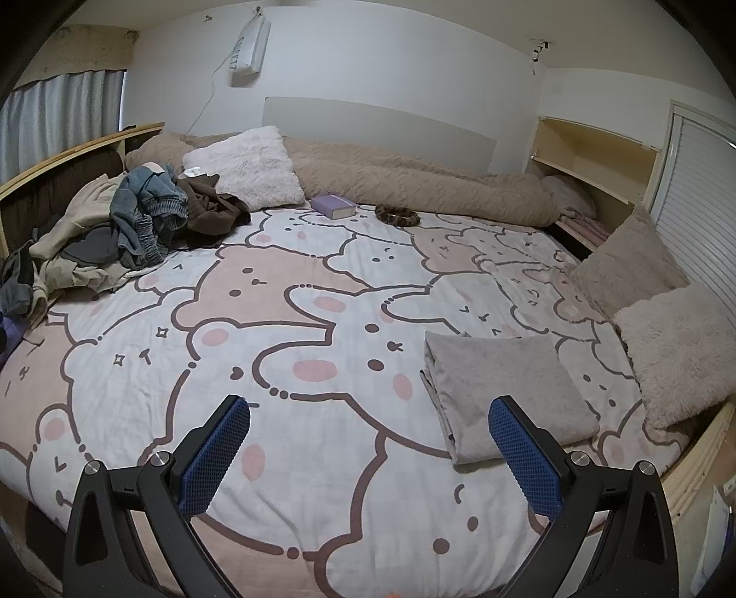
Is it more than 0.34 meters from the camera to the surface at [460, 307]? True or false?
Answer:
true
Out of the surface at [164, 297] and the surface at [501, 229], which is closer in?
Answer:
the surface at [164, 297]
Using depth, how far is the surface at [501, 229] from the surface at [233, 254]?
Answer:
0.998 meters
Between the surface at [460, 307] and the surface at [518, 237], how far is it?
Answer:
0.679 meters
